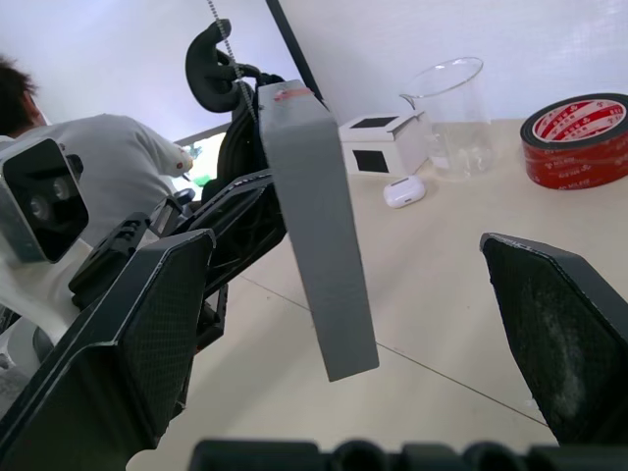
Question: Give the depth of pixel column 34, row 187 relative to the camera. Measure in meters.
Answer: About 0.14 meters.

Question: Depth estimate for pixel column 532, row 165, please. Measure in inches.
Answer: Maybe 17 inches.

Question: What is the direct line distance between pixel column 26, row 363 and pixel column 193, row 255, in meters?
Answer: About 0.13 meters apart.

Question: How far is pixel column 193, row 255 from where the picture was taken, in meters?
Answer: Its depth is about 0.09 meters.

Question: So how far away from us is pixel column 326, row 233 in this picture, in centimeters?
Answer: Approximately 9 centimeters.

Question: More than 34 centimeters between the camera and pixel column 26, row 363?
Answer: no

